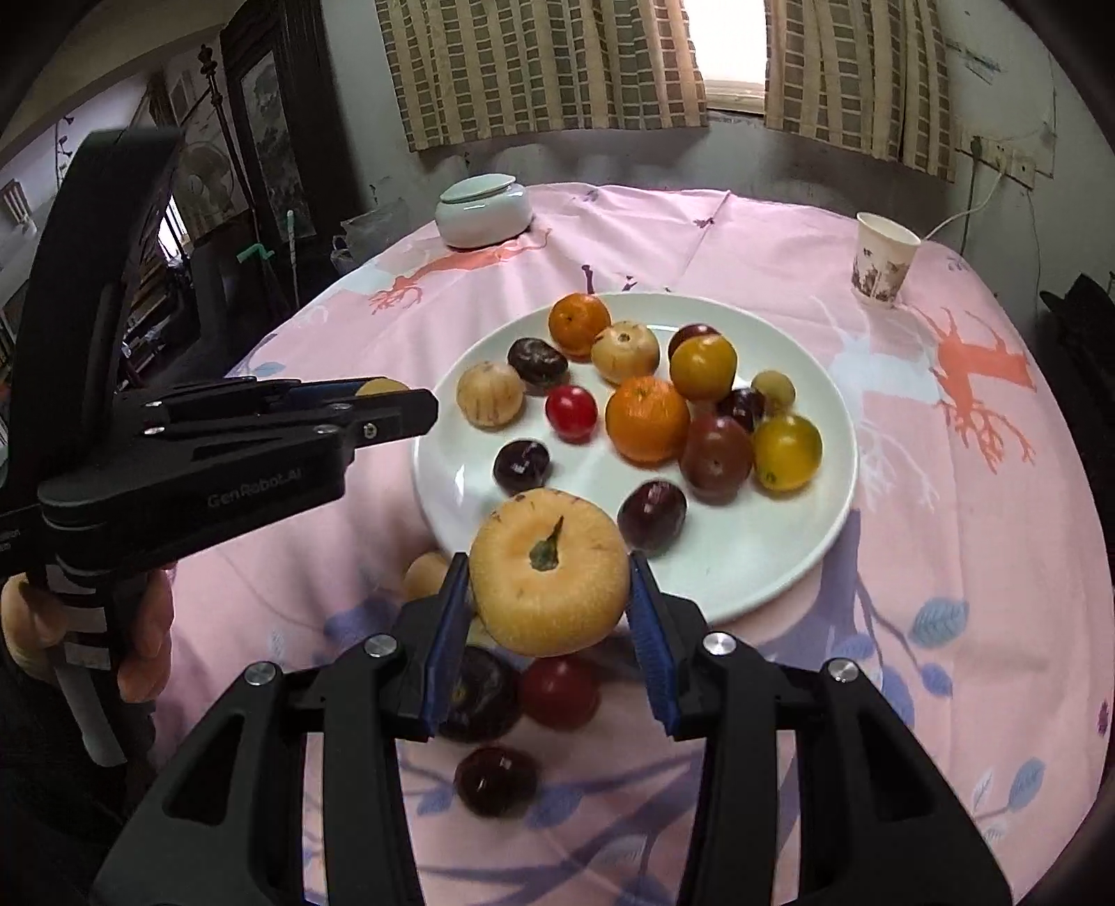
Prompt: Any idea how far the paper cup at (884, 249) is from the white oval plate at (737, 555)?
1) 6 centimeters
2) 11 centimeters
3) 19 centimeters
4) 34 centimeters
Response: 4

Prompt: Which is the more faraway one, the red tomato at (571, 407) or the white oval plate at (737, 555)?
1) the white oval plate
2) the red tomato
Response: 2

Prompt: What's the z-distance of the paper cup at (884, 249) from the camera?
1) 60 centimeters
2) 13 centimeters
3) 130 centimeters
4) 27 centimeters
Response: 4

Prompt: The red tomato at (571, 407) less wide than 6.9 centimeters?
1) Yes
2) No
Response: 1

